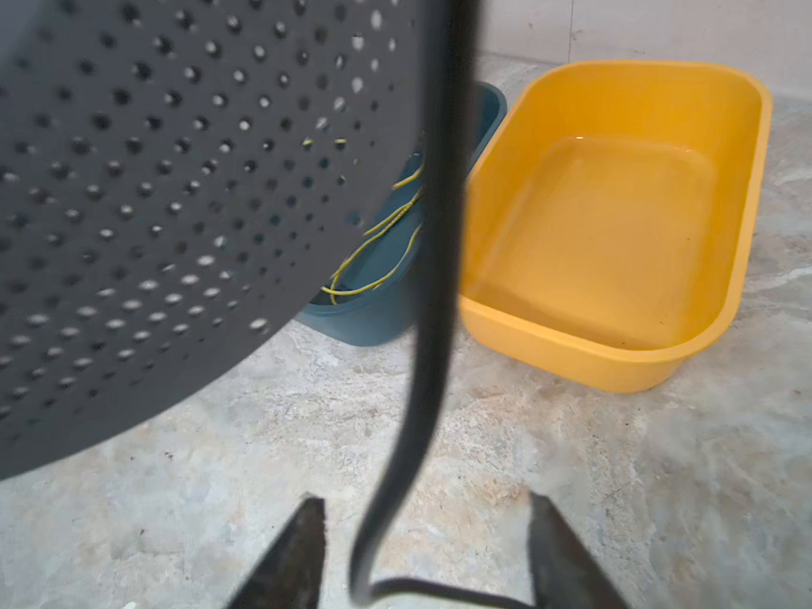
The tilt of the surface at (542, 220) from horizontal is 0 deg.
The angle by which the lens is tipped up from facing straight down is 39 deg.
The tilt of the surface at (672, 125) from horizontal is 79 deg.
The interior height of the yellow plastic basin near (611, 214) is 0.06 metres.
